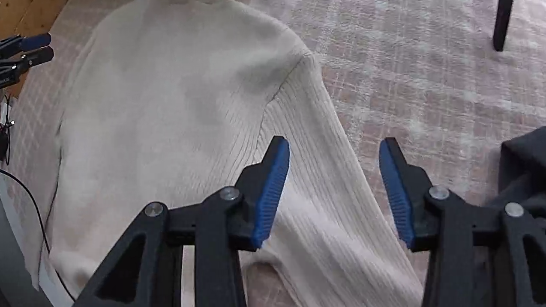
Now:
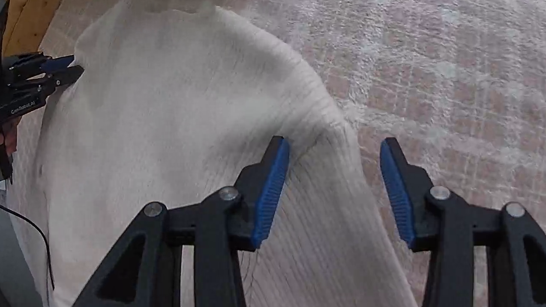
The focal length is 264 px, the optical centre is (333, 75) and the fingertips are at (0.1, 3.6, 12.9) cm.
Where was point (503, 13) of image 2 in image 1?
[419, 2]
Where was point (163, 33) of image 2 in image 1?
[186, 17]
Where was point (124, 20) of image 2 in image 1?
[151, 8]
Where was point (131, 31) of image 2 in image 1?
[157, 17]
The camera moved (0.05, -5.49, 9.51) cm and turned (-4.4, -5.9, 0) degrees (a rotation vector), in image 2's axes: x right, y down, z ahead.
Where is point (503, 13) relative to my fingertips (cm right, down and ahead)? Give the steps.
Same point in image 1: (419, 2)
Lens distortion: too large to triangulate
Depth ≈ 15.3 cm
Right of the camera ≈ 11.9 cm
Down from the camera ≈ -4.4 cm
From the fingertips = (right, down, depth) − fingertips = (11.9, -4.4, 15.3) − (0.1, 3.6, 12.9) = (11.8, -8.0, 2.4) cm
Between the fingers? no
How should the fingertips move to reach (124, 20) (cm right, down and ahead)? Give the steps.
Same point in image 1: (151, 8)
Lens distortion: too large to triangulate
Depth ≈ 20.9 cm
Right of the camera ≈ -22.0 cm
Down from the camera ≈ -5.8 cm
From the fingertips = (right, down, depth) − fingertips = (-22.0, -5.8, 20.9) − (0.1, 3.6, 12.9) = (-22.1, -9.4, 8.0) cm
Between the fingers? no
